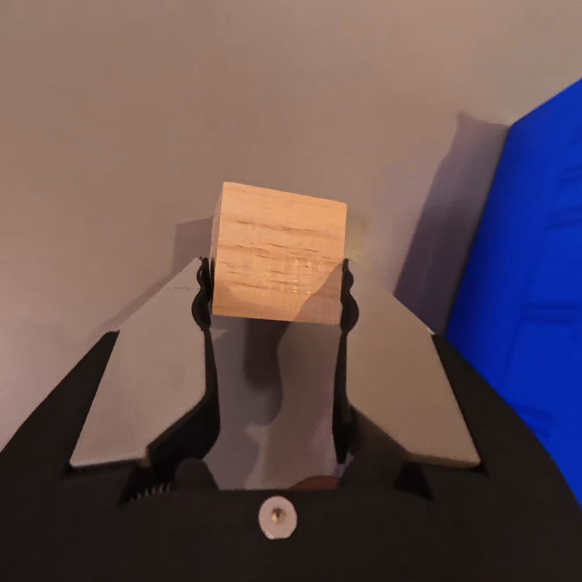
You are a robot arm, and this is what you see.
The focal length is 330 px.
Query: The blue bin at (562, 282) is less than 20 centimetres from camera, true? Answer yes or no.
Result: Yes
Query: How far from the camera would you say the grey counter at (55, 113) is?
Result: 14.8 centimetres
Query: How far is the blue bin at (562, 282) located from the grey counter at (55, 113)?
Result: 24.0 centimetres
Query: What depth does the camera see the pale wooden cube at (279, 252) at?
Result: 12.2 centimetres
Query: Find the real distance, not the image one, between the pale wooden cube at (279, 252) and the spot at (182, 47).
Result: 12.8 centimetres
